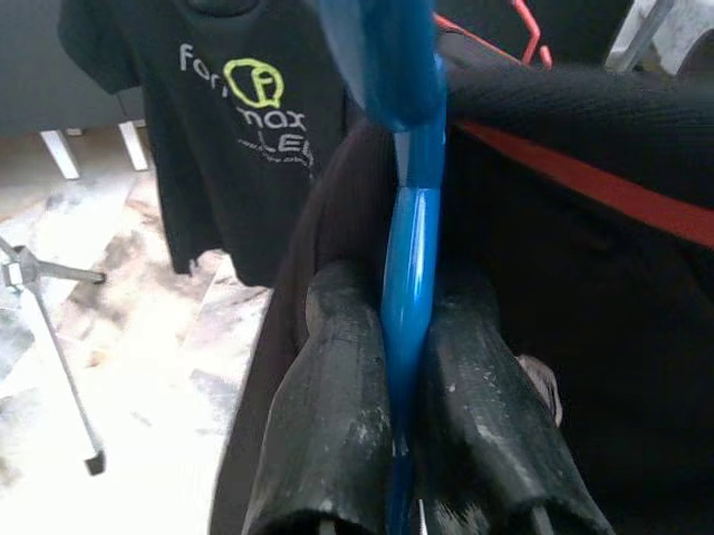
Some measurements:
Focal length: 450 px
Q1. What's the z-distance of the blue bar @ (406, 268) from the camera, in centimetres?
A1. roughly 7.3 cm

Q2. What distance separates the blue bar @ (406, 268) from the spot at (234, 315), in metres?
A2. roughly 0.959 m

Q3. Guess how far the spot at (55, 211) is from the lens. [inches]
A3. roughly 44.5 in

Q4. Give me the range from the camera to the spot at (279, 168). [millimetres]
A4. roughly 586 mm

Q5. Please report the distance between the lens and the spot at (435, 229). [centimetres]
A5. roughly 7.6 cm

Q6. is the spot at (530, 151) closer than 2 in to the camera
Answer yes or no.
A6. no

